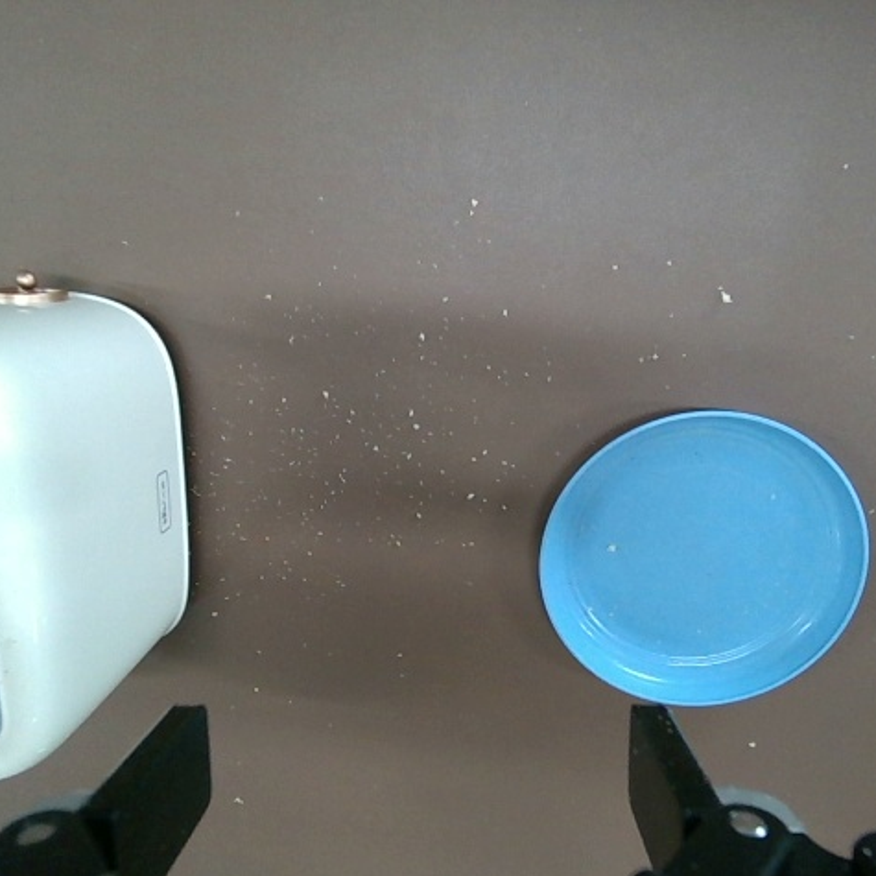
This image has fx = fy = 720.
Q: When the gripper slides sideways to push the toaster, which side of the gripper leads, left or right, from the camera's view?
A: left
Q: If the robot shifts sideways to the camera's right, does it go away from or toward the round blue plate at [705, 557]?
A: toward
